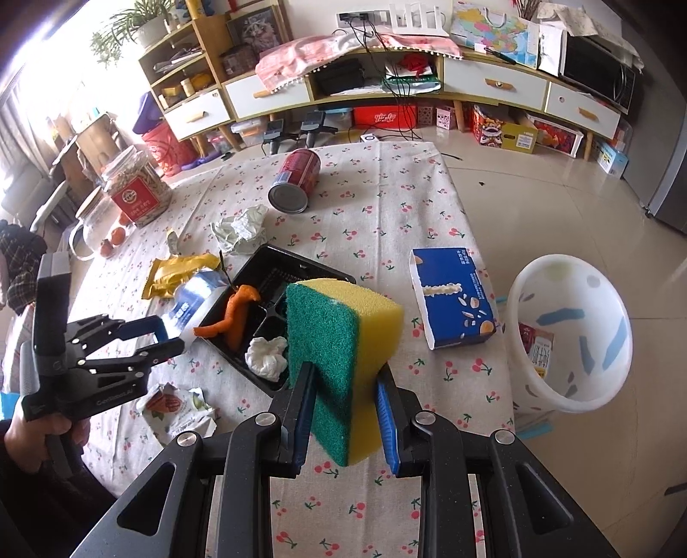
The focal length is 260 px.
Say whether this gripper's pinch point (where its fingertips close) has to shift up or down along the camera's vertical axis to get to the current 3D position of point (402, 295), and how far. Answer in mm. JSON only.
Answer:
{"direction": "up", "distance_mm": 43}

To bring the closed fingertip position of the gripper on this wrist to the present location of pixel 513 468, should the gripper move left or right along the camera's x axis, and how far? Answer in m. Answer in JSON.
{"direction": "right", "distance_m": 0.044}

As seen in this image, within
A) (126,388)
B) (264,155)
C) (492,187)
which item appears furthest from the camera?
(264,155)

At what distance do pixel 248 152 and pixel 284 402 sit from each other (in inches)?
53.84

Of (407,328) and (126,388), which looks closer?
(126,388)

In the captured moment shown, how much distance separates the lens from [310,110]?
0.955 metres

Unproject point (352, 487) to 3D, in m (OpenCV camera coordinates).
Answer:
(0.006, 0.139, 0.164)

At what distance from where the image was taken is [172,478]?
0.150 ft

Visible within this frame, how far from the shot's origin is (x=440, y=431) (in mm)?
68

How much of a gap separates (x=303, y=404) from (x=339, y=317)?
3.4 cm

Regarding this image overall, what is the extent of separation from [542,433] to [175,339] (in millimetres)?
515

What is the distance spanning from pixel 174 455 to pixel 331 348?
0.228ft

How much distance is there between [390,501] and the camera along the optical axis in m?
0.154

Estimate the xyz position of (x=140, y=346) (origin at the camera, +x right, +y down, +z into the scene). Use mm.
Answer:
(-258, 55, 257)

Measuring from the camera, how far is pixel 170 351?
0.656ft

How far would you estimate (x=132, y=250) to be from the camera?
36.4 cm

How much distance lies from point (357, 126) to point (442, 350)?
1.163 m

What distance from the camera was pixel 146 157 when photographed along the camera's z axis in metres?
0.339

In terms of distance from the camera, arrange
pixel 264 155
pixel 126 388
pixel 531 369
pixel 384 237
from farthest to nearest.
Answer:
pixel 264 155
pixel 384 237
pixel 531 369
pixel 126 388

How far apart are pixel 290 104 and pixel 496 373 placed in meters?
1.206

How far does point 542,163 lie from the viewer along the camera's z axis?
0.786 m

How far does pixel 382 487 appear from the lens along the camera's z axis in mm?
161

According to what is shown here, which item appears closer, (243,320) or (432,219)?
(243,320)

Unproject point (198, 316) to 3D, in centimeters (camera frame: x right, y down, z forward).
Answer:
(-14.1, 1.3, 22.5)

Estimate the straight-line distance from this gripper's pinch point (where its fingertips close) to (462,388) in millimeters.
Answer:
119

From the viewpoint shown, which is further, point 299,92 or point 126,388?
point 299,92

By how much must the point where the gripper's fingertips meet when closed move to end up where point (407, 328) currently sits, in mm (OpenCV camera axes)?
(52, -14, 92)
